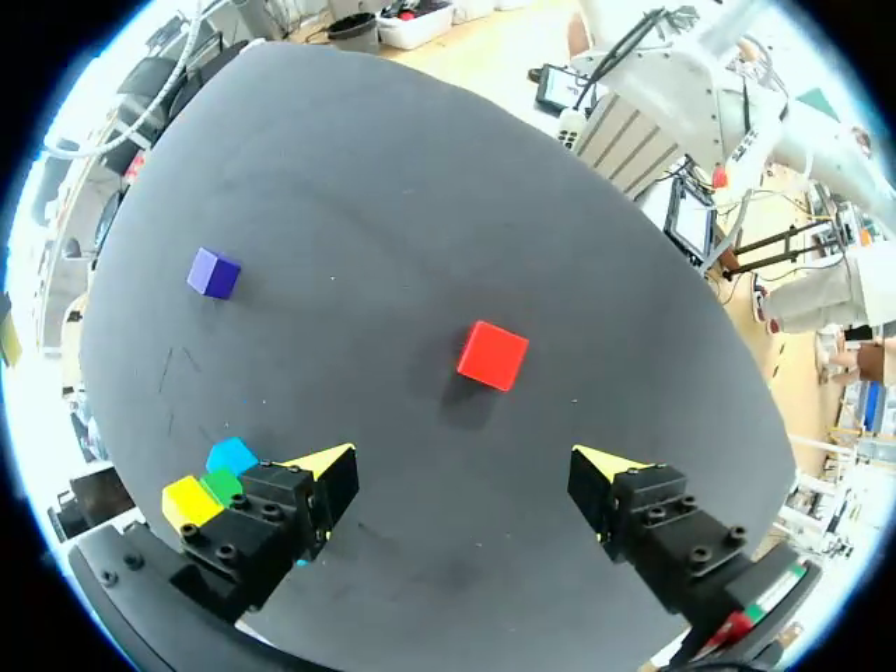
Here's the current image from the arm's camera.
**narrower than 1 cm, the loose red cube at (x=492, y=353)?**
nope

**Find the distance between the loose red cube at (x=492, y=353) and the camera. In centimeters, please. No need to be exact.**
16 cm

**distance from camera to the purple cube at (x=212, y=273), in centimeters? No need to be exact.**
15 cm

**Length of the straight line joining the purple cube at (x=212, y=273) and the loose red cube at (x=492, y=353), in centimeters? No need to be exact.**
21 cm

